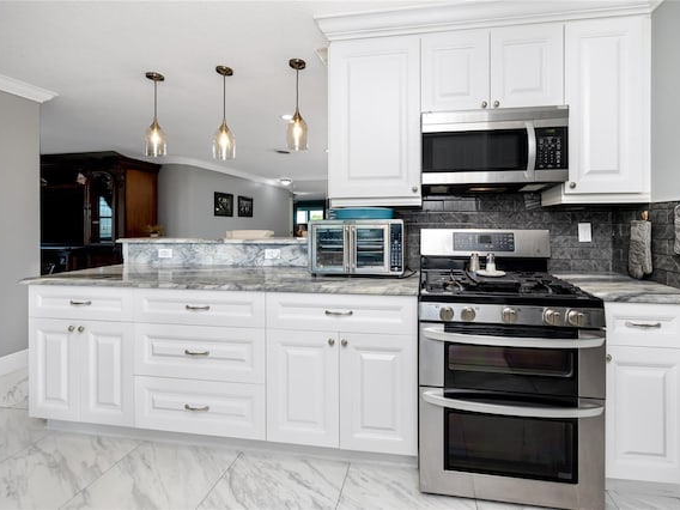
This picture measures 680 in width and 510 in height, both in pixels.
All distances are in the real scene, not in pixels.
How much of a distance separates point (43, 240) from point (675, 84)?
7.41 metres

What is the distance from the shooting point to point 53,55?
2779mm

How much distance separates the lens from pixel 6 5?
2188mm

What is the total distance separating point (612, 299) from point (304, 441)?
1.53 m

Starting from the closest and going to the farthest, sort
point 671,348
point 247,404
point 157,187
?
1. point 671,348
2. point 247,404
3. point 157,187

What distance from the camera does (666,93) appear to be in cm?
182

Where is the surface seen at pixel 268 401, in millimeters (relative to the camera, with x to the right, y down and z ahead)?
(-349, 720, 1974)

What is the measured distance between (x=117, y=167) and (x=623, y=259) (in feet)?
20.4

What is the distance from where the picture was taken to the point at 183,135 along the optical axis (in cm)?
507

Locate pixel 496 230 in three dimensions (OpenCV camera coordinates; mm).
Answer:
(933, -147, 2358)

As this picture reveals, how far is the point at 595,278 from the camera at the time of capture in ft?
6.81

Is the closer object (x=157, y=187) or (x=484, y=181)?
(x=484, y=181)

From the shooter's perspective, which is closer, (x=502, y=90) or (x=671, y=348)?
(x=671, y=348)

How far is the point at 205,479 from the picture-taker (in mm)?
1852

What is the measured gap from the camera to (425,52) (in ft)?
7.00

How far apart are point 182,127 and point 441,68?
11.4ft

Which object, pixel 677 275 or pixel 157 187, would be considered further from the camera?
pixel 157 187

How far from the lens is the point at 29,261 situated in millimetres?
3586

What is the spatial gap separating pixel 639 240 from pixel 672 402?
776mm

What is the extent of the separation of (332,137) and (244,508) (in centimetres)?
185

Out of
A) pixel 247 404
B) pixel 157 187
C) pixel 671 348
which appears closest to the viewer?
pixel 671 348

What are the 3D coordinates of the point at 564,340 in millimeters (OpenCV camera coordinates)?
(905, 344, 1585)

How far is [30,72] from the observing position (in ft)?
10.1
